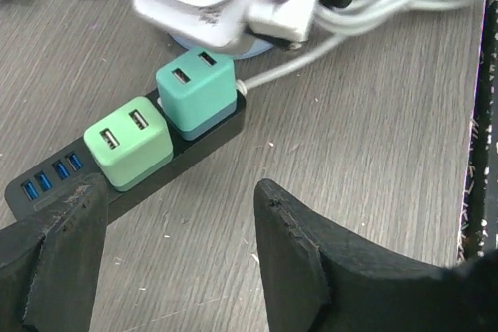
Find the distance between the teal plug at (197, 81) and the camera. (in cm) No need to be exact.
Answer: about 22 cm
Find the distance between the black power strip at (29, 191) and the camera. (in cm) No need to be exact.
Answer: about 26 cm
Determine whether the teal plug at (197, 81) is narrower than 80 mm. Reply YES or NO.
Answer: YES
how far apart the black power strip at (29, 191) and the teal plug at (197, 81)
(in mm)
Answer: about 122 mm
